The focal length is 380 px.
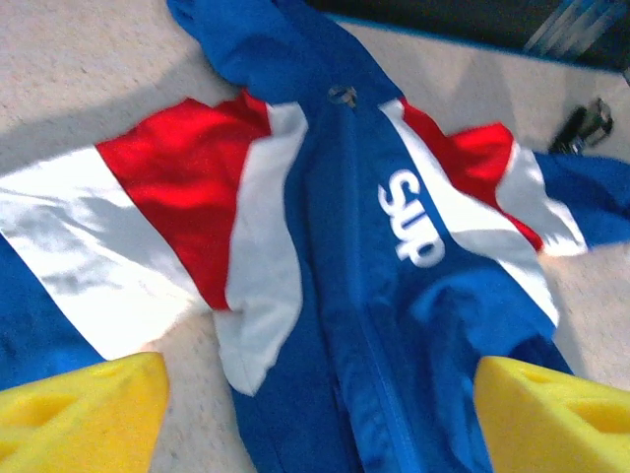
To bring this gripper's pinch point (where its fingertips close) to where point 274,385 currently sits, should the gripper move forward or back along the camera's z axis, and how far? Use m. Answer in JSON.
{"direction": "forward", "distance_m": 0.163}

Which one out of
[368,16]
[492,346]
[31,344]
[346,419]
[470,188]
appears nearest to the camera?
[31,344]

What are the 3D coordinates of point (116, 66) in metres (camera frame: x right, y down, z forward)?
(-0.192, -0.164, 0.368)

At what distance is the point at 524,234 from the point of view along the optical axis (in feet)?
1.227

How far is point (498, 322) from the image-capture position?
0.332 meters

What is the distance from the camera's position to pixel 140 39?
0.392 meters

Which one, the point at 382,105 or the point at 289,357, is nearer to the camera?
the point at 289,357

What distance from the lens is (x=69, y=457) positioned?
6.0 centimetres

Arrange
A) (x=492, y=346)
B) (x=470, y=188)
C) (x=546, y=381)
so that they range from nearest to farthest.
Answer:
(x=546, y=381), (x=492, y=346), (x=470, y=188)

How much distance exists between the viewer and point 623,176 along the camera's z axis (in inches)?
18.98

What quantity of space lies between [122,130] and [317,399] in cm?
28.1

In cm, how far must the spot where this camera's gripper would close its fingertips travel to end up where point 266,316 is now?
18.0

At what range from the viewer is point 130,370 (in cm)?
8.0

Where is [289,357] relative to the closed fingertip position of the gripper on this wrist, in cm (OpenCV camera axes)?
(-1.9, 5.1, 17.7)

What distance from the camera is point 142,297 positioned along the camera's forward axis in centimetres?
25.4

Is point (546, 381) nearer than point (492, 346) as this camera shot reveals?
Yes

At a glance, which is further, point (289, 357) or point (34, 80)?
point (34, 80)

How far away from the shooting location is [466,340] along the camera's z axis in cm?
31.9

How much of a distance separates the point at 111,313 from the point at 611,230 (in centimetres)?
52.4

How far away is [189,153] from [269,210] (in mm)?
81

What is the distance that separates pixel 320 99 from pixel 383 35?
9.49 inches

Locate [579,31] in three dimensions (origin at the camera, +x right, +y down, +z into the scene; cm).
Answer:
(44.0, -34.0, 63.1)

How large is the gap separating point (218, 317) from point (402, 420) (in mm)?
144

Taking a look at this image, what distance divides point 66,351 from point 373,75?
395 millimetres

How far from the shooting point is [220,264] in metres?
0.280

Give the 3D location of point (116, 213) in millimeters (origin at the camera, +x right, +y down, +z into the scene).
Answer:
(-148, -17, 285)

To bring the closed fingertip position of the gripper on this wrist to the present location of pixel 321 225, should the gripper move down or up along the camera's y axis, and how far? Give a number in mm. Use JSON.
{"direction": "up", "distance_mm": 43}
